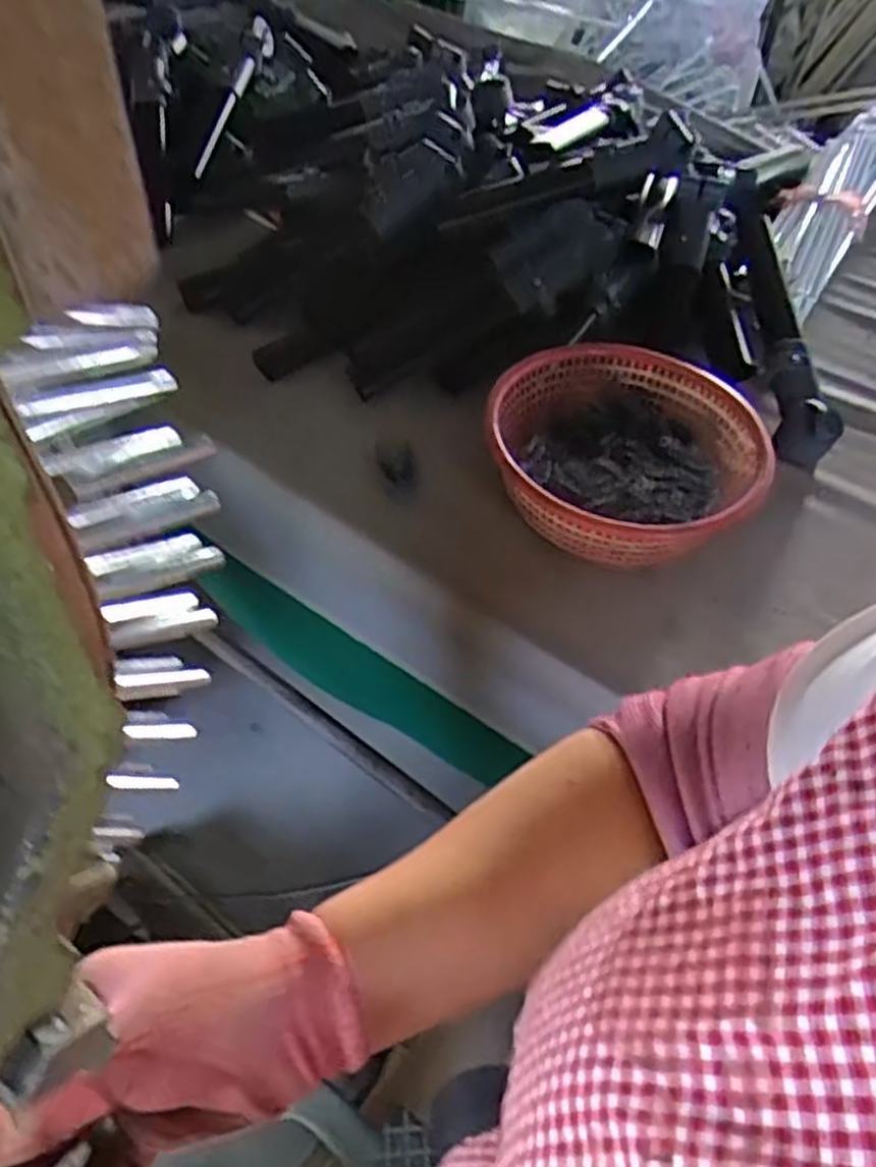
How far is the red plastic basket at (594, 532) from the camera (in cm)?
89.8
